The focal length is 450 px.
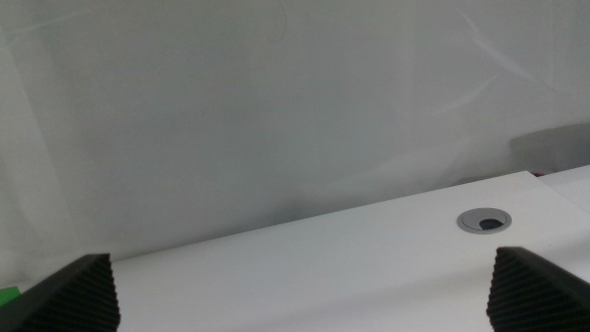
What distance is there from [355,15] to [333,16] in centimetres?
2.8

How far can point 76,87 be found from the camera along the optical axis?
539mm

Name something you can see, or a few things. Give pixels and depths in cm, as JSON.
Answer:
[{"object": "round grey grommet", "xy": [484, 220], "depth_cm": 53.6}]

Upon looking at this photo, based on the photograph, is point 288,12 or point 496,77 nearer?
point 288,12

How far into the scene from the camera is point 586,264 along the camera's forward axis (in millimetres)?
434

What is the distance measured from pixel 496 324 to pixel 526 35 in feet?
1.97

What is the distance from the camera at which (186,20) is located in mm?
532

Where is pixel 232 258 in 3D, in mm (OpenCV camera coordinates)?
(-77, 113, 562)

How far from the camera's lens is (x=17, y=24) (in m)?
0.51

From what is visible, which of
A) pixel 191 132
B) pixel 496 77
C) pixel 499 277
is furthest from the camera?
pixel 496 77

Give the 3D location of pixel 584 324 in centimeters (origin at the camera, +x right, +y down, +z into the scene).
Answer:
(5.5, 3.0, 8.8)

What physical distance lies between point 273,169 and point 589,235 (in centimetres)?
36.6

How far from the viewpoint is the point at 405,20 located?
57.6 cm

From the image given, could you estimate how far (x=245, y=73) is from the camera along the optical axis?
56.3 centimetres

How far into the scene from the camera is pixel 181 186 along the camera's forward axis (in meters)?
0.60

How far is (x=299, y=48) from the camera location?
56.4cm

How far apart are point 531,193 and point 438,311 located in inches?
9.94

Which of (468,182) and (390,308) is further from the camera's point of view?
(468,182)
